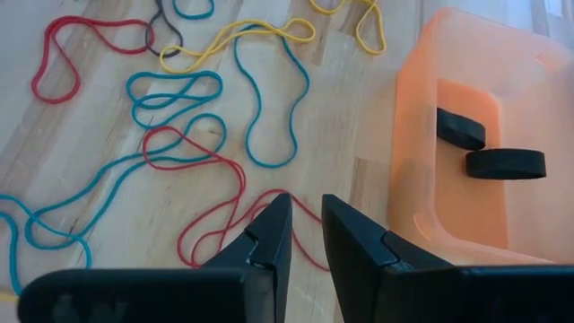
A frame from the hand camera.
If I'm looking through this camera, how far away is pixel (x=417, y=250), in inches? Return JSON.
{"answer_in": 2.6}
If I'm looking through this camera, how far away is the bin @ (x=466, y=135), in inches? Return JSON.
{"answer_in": 9.7}
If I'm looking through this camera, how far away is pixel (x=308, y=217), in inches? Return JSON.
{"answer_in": 8.7}
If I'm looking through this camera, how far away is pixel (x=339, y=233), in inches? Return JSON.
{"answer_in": 3.4}
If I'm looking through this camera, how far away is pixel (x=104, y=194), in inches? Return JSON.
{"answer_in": 7.9}
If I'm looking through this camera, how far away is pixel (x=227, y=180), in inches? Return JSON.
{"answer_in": 8.7}
